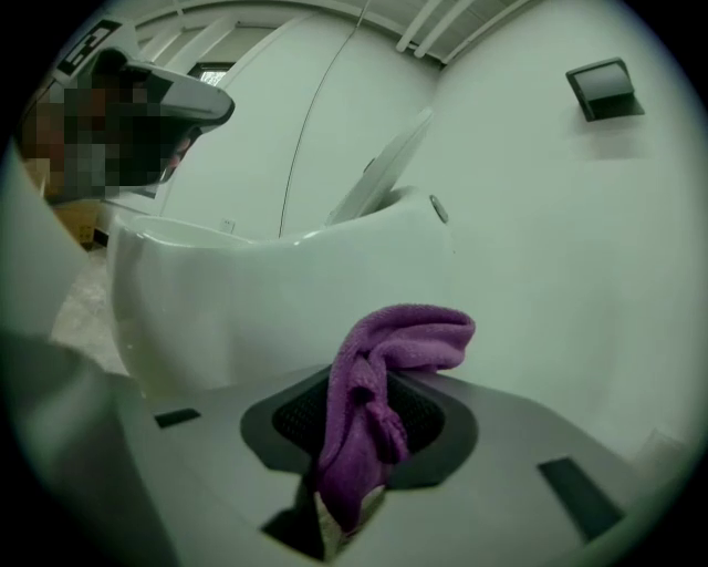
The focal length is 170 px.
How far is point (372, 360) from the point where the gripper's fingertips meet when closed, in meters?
0.023

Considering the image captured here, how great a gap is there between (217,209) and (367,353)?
1.156 meters

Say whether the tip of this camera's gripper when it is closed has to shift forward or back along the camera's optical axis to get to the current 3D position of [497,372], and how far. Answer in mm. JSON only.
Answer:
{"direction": "forward", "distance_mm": 164}

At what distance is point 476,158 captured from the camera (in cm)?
48.0

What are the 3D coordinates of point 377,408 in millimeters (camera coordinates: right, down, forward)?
(10, 65, 74)

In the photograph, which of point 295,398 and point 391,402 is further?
point 391,402

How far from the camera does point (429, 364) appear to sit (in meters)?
0.093

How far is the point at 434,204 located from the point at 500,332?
0.314 meters

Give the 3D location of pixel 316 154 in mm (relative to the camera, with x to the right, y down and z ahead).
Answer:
(-253, -765, 842)

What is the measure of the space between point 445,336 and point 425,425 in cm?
5.6

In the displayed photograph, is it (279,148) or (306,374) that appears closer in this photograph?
(306,374)

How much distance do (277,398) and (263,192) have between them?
107.1cm

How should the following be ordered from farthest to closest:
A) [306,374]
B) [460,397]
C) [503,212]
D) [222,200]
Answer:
[222,200], [503,212], [306,374], [460,397]

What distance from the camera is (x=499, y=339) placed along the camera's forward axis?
0.295 metres

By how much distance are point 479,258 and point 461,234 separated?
0.121 metres

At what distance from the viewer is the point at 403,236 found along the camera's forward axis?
0.175 m

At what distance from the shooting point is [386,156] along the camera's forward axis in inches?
6.52

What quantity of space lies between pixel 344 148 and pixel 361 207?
1.030 m

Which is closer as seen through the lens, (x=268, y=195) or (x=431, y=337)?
(x=431, y=337)

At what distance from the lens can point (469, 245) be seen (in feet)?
1.471

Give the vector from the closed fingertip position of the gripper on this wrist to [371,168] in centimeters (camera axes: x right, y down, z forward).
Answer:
(2.0, -18.1, 6.1)

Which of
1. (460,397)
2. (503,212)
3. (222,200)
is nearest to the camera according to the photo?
(460,397)

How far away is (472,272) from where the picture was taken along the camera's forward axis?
41.4 cm

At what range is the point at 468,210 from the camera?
1.582 ft

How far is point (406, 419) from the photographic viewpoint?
0.071m

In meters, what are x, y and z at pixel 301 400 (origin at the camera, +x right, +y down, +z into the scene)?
(-0.026, 0.053, 0.064)

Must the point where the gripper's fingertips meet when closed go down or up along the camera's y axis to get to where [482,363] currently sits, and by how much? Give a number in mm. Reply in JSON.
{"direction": "down", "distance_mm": 133}
